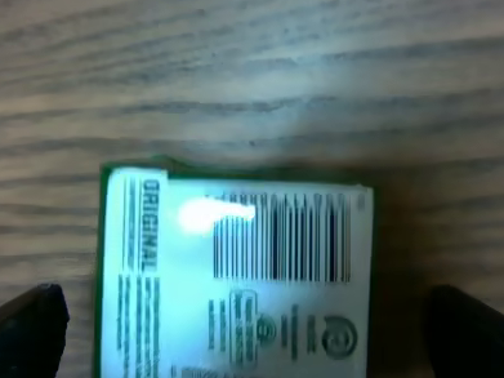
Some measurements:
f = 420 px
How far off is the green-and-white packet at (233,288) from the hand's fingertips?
0.8 in
